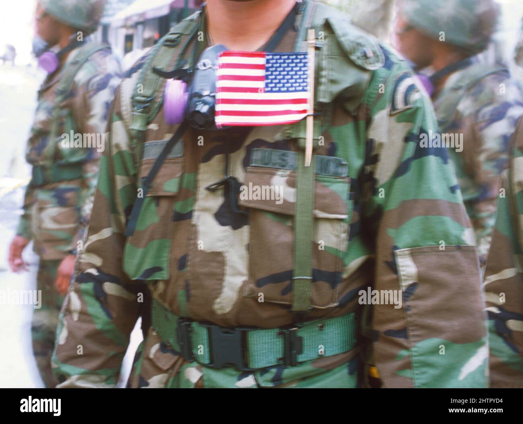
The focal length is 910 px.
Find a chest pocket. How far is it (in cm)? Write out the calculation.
Position in the image: (280, 227)
Endpoints: (291, 302), (292, 152)
Apparent span = √((292 − 291)² + (302 − 152)²) = 150 px
Actual span ≈ 21.8 cm
Depth = focal length × actual span ÷ apparent span = 910 × 21.8 ÷ 150 = 132.3 cm
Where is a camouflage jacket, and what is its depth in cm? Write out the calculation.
Position in the image: (67, 152)
Endpoints: (43, 257), (92, 44)
Apparent span = √((92 − 43)² + (257 − 44)²) = 219 px
Actual span ≈ 55.6 cm
Depth = focal length × actual span ÷ apparent span = 910 × 55.6 ÷ 219 = 231.0 cm
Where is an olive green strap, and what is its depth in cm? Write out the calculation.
Position in the image: (256, 338)
Endpoints: (159, 335), (355, 343)
Apparent span = √((355 − 159)² + (343 − 335)²) = 196 px
Actual span ≈ 29.5 cm
Depth = focal length × actual span ÷ apparent span = 910 × 29.5 ÷ 196 = 137.0 cm
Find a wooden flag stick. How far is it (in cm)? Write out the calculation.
Position in the image: (310, 99)
Endpoints: (308, 166), (312, 29)
Apparent span = √((312 − 308)² + (166 − 29)²) = 137 px
Actual span ≈ 19.8 cm
Depth = focal length × actual span ÷ apparent span = 910 × 19.8 ÷ 137 = 131.5 cm
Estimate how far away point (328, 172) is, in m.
1.323
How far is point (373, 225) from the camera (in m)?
1.352
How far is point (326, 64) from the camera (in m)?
1.330
